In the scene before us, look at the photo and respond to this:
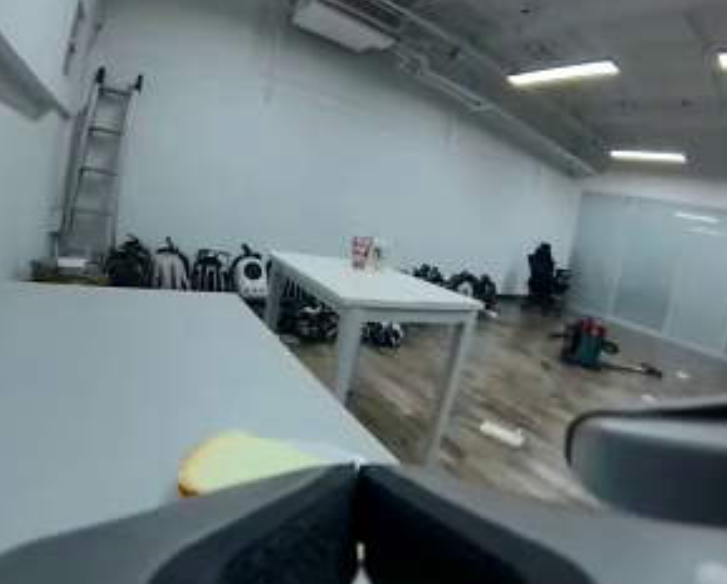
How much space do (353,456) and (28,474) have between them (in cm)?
30.5

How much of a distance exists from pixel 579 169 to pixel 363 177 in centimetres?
432.4

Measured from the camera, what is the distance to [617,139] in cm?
556.3

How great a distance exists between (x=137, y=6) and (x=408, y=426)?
397.8cm

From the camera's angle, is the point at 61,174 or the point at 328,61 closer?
the point at 61,174

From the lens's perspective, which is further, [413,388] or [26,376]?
[413,388]

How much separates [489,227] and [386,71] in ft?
8.603

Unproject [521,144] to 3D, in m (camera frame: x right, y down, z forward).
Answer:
(2.474, -2.265, 5.434)

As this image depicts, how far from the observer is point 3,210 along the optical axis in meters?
1.537

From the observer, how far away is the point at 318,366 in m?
2.386

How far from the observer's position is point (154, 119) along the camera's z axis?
9.553ft

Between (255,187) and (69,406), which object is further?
(255,187)

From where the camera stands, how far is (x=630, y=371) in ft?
11.098

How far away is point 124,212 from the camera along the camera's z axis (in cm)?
296.7

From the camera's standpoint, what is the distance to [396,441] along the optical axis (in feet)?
5.514

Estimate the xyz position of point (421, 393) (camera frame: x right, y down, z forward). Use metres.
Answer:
(0.347, 0.611, 2.226)

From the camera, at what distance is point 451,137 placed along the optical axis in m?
4.673

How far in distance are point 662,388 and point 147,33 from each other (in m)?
5.695

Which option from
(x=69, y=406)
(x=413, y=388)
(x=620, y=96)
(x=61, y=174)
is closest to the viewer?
(x=69, y=406)

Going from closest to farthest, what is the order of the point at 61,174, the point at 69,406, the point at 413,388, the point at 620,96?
the point at 69,406 < the point at 413,388 < the point at 61,174 < the point at 620,96

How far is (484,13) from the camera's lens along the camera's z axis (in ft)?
11.718

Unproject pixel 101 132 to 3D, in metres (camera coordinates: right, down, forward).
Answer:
(-2.240, -1.366, 2.688)

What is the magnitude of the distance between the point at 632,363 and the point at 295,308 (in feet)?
11.733
